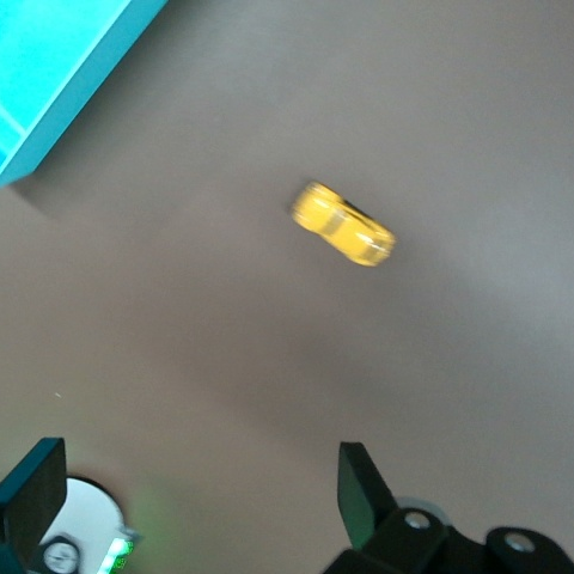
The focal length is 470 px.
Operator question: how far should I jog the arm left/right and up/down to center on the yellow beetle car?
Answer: Shift 0.103 m right and 0.117 m up.
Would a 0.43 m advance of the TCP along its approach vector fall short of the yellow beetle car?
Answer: nope
